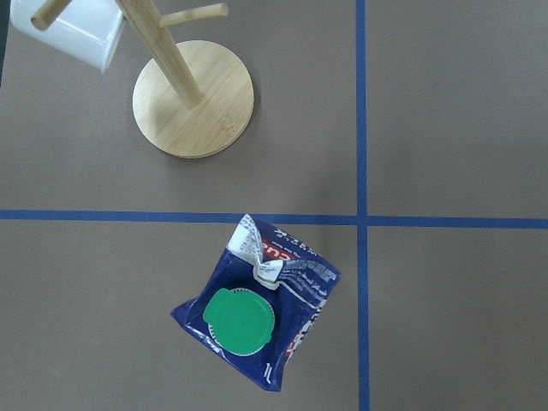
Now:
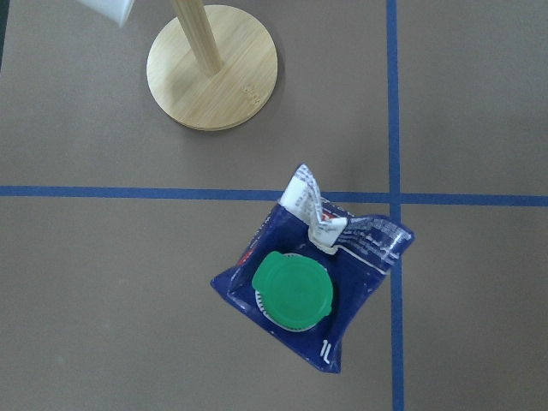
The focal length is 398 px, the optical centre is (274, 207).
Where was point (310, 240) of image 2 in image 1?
[255, 277]
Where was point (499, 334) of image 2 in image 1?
[458, 347]
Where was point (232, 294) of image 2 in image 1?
[188, 324]
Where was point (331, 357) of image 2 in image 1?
[272, 378]
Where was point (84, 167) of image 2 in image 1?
[75, 192]
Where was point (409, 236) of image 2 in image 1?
[335, 276]
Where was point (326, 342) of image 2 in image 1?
[269, 364]
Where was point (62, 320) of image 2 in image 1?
[56, 334]
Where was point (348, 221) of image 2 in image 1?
[284, 263]
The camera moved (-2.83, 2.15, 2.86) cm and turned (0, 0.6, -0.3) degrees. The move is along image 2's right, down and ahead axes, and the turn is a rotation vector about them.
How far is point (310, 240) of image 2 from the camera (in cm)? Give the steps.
Match in image 1: (255, 277)
Lens distortion: small
With the camera's turn undone = (255, 277) rotated by (0, -0.6, 0.3) degrees = (250, 277)
Shift in x = 250 - 310 = -60 px
Pixels from centre = 250 - 274 = -24 px
Depth = (focal length * move right - pixels from centre * move ahead) / shift = (398 * (-2.83) - (-24) * 2.86) / (-60) = (-1126.34 - (-68.64)) / (-60) = -1057.7 / (-60) = 17.6 cm
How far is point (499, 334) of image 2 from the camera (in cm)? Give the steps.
Match in image 1: (458, 347)
Lens distortion: small
With the camera's turn undone = (458, 347) rotated by (0, -0.6, 0.3) degrees = (452, 347)
Shift in x = 452 - 499 = -47 px
Pixels from centre = 452 - 274 = 178 px
Depth = (focal length * move right - pixels from centre * move ahead) / shift = (398 * (-2.83) - 178 * 2.86) / (-47) = (-1126.34 - 509.08) / (-47) = -1635.42 / (-47) = 34.8 cm
